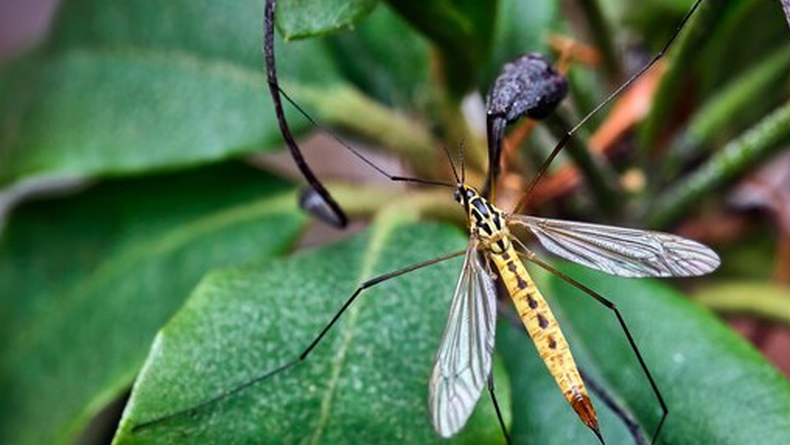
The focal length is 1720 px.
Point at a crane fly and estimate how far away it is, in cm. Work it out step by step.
Location: (529, 302)
Edges: (429, 380), (666, 234)
Span in the image = √((666 - 429)² + (380 - 234)²) = 278 px
True span ≈ 1.8 cm
Depth = focal length · true span / span in the image = 1720 · 1.8 / 278 = 11.1 cm
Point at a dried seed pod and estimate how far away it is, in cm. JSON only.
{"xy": [520, 101], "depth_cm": 10.8}
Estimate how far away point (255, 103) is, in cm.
13.0
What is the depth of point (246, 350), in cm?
11.0
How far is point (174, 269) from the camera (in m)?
0.128
